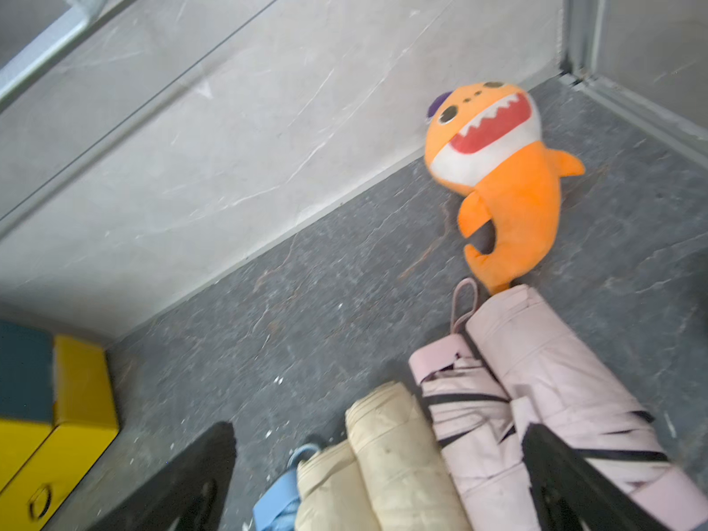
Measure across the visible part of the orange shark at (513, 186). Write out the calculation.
Real size ≈ 18.8 cm
Edges: (471, 85), (543, 257)
Size in pixels = √((543 − 471)² + (257 − 85)²) = 186 px
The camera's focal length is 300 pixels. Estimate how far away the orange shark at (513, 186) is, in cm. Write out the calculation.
Distance from the camera = focal length × real size / size in pixels = 300 × 18.8 / 186 = 30.3 cm
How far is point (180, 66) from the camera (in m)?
0.315
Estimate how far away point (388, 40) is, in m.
0.353
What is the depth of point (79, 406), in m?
0.413
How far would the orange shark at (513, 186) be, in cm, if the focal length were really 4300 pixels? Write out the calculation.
Distance from the camera = focal length × real size / size in pixels = 4300 × 18.8 / 186 = 434.6 cm
